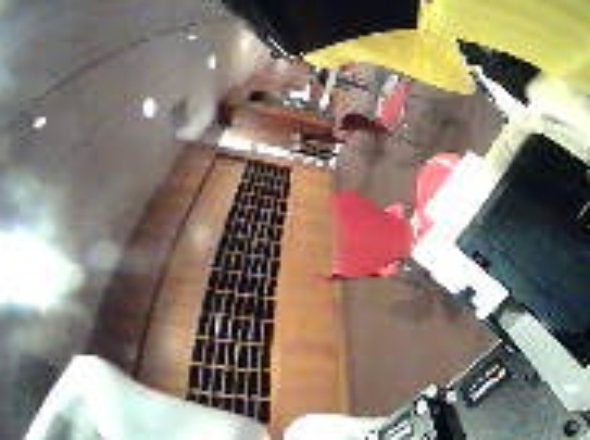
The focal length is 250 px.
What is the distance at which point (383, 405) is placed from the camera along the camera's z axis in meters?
1.40

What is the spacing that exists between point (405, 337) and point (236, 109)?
13.861 feet

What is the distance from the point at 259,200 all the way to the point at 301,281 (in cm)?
123.9

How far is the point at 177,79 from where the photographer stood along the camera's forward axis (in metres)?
2.60

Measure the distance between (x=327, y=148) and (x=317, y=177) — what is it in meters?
0.65

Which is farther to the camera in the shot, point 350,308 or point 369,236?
point 350,308

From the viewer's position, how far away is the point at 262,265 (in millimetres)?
2730

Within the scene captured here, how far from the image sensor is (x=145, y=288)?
225.9cm

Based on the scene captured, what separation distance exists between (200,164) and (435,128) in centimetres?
287.0

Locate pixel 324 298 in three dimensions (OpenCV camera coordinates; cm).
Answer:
(29.1, 82.8, 256.1)

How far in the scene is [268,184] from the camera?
351.9 cm

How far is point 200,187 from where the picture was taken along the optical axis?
125.28 inches

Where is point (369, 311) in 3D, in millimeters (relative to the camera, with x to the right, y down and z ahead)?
(624, 788, 1987)

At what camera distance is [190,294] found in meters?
2.34

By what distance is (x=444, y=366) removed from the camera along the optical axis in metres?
1.01

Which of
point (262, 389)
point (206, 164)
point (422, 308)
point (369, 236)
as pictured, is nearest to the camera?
point (369, 236)

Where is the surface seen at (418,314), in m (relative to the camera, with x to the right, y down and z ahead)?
(0.758, 0.594, 1.359)

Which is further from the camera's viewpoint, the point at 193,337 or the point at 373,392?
the point at 193,337

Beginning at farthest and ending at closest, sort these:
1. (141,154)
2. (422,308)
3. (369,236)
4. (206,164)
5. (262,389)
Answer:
(206,164), (141,154), (262,389), (422,308), (369,236)

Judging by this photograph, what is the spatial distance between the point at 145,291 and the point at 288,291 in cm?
142.9

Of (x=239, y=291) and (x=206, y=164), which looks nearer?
(x=239, y=291)

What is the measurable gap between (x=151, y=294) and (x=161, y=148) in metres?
1.61

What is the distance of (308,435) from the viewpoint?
0.21 meters
